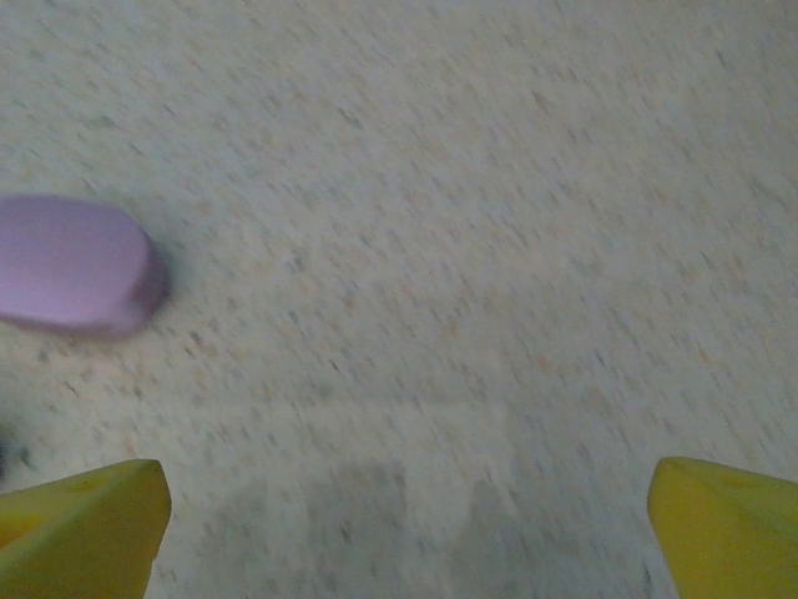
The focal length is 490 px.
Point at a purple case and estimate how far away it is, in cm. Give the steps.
Location: (75, 265)
Endpoints: (84, 201), (84, 332)
Size in the image = 332 - 201 = 131 px
Real size ≈ 4.1 cm
Depth = focal length × real size / size in the image = 490 × 4.1 / 131 = 15.3 cm
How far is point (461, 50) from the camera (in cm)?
22.6
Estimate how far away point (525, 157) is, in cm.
20.4
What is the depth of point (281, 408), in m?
0.16
